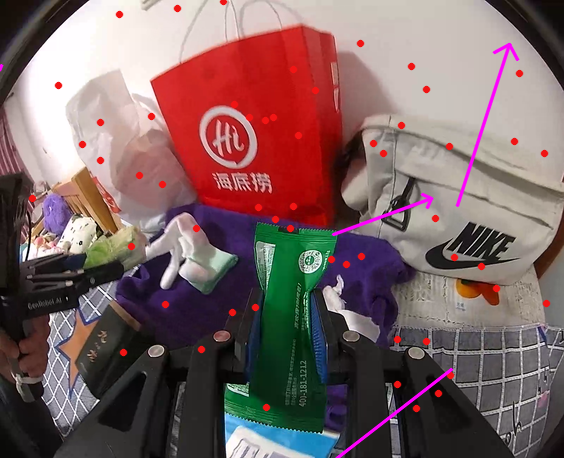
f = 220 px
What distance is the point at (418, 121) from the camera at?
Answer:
16.8 centimeters
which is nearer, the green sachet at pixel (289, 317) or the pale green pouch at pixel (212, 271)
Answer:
the green sachet
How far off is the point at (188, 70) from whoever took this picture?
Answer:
18.1 centimeters
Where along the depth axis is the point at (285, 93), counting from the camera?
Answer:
17.9 centimeters
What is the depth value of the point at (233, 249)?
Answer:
31.7 centimeters
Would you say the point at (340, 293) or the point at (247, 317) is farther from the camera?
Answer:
the point at (340, 293)
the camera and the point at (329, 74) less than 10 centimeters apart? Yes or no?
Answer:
no
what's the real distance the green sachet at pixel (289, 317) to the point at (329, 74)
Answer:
25.2 centimeters
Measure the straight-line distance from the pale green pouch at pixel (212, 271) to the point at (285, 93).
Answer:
23.5 centimeters
